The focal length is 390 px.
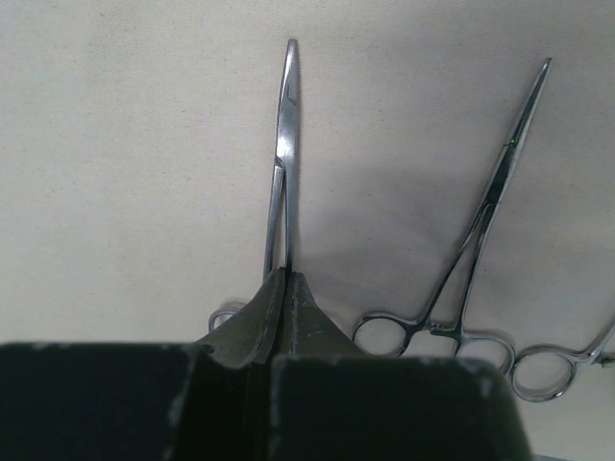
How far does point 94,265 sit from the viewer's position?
0.550 ft

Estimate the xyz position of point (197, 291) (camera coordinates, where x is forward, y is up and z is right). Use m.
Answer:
(0.165, -0.026, -0.047)

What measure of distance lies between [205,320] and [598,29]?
17.0 centimetres

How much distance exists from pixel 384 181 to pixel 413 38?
43 mm

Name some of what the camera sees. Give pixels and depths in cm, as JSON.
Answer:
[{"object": "forceps", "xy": [289, 144], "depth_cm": 12.8}]

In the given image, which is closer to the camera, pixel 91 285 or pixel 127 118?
pixel 127 118

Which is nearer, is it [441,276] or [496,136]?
[496,136]

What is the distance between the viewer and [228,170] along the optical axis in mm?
136

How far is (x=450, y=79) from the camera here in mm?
112

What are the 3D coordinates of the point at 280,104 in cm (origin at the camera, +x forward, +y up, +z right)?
(12.2, 4.0, -0.9)

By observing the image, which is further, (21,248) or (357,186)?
(21,248)

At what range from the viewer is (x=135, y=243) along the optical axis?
158mm

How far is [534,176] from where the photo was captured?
12.1cm

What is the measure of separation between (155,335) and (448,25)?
17.3cm

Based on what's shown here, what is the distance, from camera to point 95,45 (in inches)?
4.81

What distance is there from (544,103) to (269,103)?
0.082 metres

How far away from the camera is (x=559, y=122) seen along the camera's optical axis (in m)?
0.113

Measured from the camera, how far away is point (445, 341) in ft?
0.517
